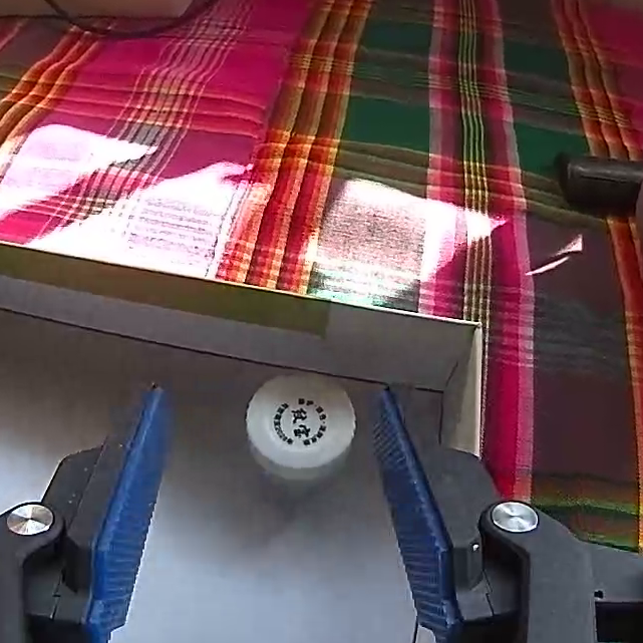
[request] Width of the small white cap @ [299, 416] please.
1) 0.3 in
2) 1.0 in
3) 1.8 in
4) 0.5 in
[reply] 2)
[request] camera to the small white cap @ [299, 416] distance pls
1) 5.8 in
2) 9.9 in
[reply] 1)
